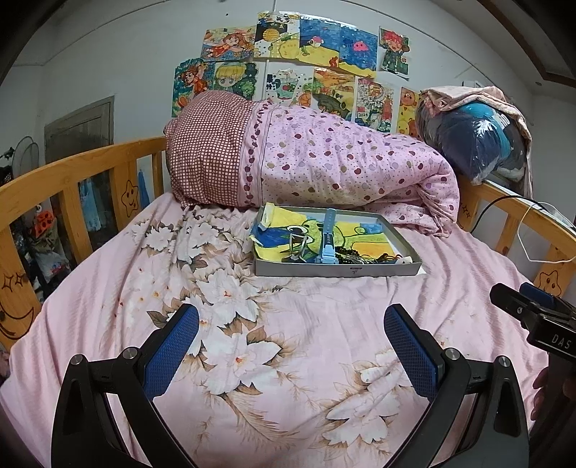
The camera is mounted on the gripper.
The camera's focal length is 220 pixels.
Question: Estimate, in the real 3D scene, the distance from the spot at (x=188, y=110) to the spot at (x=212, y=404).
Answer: roughly 78.3 centimeters

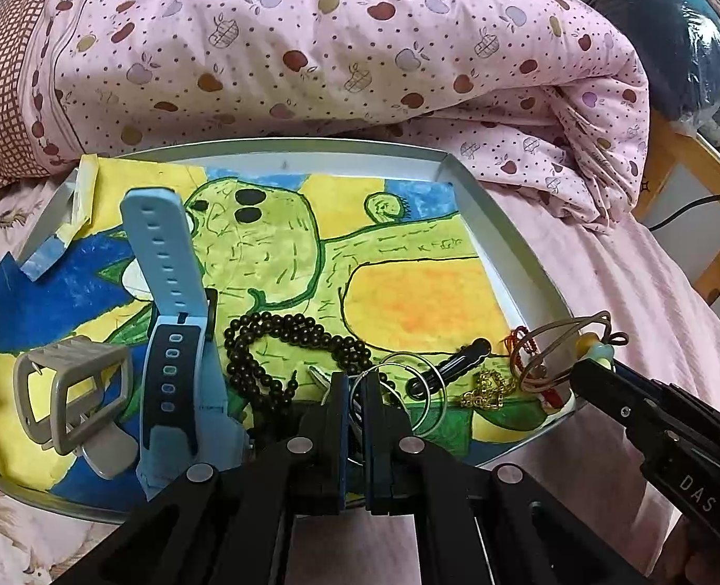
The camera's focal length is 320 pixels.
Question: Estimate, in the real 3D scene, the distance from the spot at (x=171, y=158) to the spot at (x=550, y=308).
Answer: roughly 31.2 centimeters

